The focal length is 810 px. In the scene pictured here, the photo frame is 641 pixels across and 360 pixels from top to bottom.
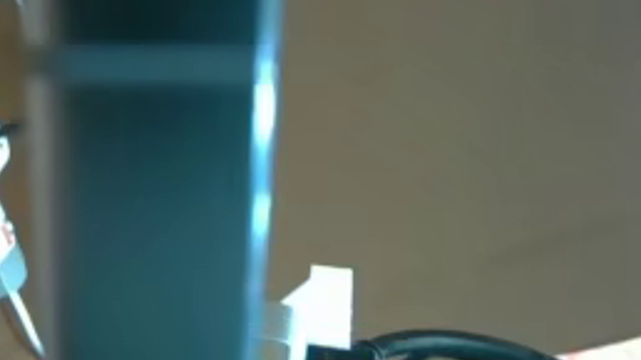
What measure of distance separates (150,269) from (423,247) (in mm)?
972

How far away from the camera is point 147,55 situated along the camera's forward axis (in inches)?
1.90

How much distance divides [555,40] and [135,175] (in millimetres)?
978

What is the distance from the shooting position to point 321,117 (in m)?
0.988

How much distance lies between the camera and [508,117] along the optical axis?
990 mm

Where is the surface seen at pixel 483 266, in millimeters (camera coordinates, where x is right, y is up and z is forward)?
(188, -104, 1016)

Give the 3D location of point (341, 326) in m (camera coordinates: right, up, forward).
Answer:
(0.004, -0.035, 0.199)

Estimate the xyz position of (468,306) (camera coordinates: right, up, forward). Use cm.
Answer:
(17.2, -15.3, 102.4)

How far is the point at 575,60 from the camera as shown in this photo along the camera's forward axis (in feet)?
3.217

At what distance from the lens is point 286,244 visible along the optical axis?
101.5 centimetres

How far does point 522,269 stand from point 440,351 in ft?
2.526

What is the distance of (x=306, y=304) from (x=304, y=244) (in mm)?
817

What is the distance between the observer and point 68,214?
0.050 m

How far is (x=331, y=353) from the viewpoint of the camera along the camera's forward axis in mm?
188

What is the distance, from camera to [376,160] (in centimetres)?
99.6

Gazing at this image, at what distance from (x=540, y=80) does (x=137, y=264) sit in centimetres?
97.4

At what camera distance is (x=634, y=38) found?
977mm
